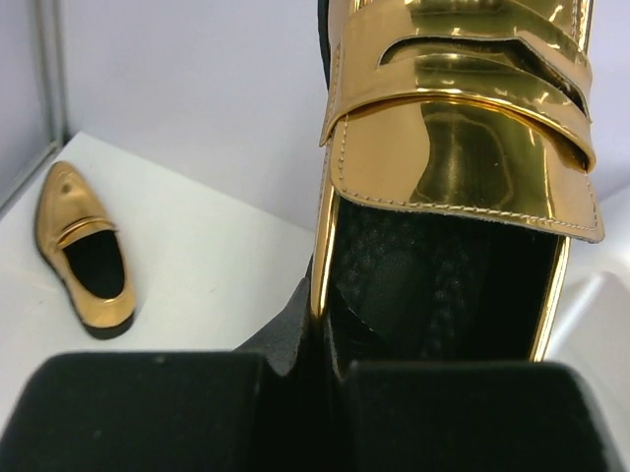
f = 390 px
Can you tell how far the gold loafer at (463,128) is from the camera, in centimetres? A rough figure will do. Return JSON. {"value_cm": 9}
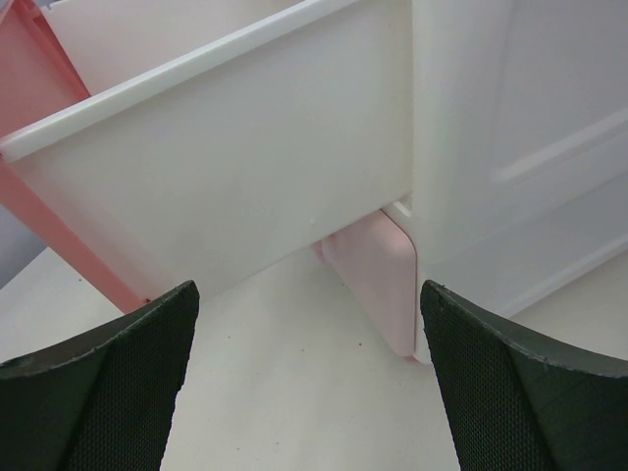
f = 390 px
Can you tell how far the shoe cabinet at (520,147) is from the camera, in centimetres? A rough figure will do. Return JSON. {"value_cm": 26}
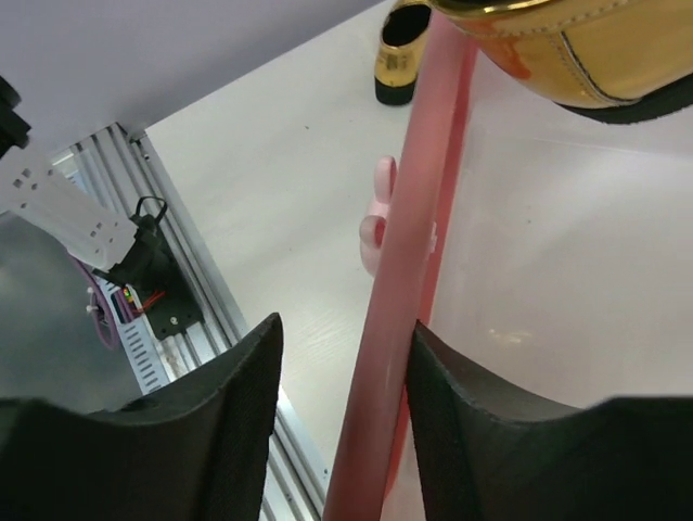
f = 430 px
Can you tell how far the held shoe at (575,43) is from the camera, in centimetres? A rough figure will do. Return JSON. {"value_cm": 10}
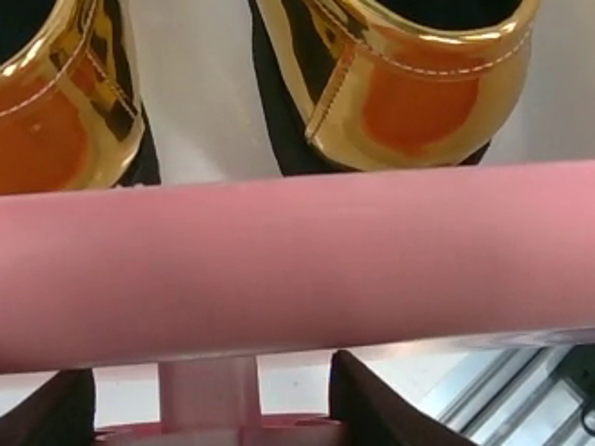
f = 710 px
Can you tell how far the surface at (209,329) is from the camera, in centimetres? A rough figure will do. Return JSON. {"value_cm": 10}
